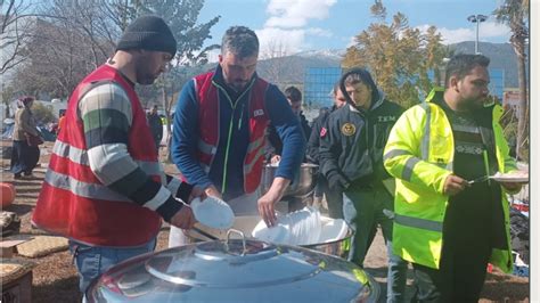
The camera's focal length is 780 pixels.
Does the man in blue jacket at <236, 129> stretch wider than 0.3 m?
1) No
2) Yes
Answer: 2
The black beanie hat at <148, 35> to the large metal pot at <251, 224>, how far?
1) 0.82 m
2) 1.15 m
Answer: 1
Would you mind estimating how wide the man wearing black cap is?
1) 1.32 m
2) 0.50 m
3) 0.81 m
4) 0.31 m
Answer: 2
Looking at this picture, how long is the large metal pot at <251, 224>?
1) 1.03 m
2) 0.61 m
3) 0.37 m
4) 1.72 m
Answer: 2
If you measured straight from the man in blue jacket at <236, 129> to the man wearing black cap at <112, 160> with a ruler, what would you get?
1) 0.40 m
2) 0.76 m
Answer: 2
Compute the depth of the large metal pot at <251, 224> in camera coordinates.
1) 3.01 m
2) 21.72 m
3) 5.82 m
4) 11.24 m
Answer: 1
